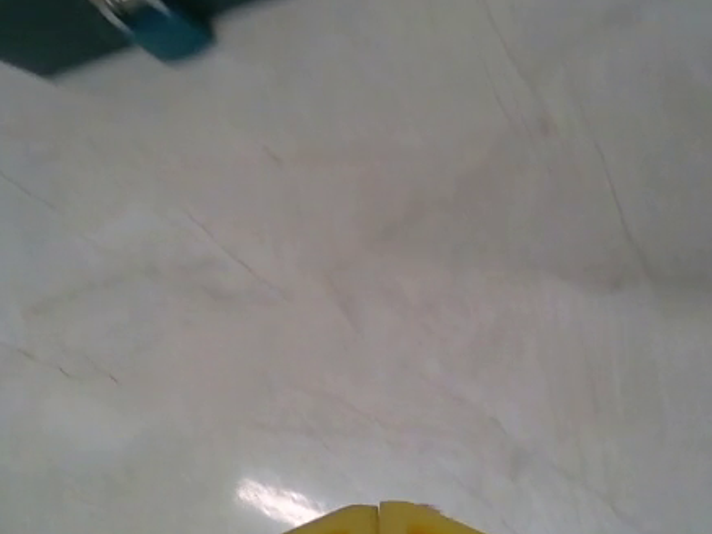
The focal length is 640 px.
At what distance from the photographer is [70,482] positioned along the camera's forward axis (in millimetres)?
272

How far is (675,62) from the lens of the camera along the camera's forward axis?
189mm

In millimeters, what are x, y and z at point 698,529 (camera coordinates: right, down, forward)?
(99, 76, 179)

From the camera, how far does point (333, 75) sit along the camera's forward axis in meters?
0.233

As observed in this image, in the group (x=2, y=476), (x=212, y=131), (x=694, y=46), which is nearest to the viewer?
(x=694, y=46)

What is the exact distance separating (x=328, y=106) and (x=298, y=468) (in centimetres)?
13.1

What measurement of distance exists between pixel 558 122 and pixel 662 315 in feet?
0.220

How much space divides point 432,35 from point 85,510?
0.771 ft

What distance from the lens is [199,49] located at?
9.95 inches

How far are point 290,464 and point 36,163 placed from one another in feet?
0.581

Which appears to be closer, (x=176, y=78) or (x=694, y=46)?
(x=694, y=46)

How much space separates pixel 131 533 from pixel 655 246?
0.740 ft

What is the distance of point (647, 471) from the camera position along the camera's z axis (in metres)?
0.185

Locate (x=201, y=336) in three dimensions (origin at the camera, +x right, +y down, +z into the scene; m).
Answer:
(-0.060, 0.027, 0.250)

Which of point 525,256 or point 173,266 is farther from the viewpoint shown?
point 173,266

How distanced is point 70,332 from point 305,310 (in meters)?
0.114

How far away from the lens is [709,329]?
7.14 inches

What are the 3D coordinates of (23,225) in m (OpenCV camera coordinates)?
(-0.149, -0.019, 0.290)

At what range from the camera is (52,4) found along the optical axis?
0.227 metres

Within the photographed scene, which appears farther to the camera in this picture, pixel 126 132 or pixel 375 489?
pixel 126 132

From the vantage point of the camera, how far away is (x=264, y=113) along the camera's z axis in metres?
0.244

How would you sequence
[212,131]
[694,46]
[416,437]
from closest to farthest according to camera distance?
[694,46] < [416,437] < [212,131]

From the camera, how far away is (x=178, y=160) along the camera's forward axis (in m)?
0.258
